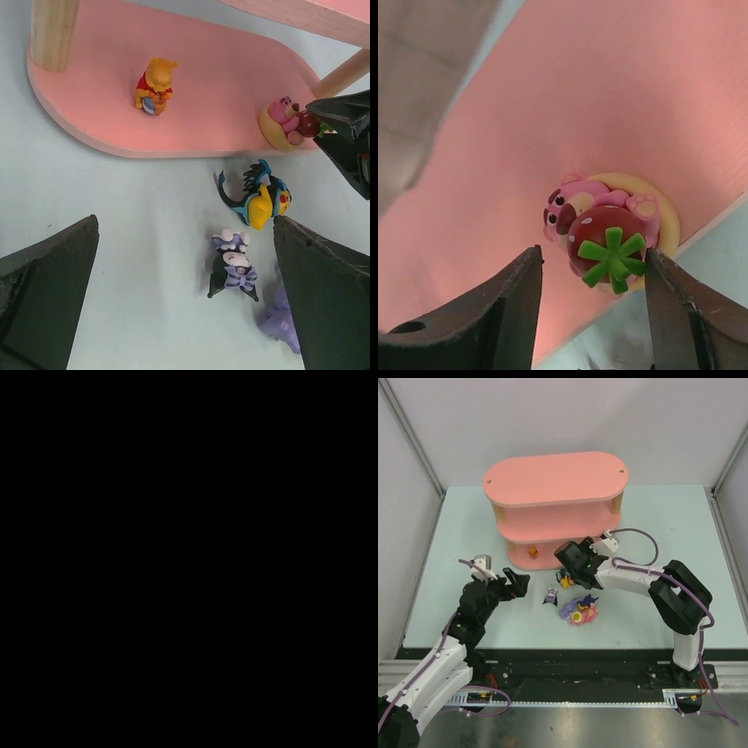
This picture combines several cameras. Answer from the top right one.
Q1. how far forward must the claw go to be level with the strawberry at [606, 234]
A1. About 0.6 cm.

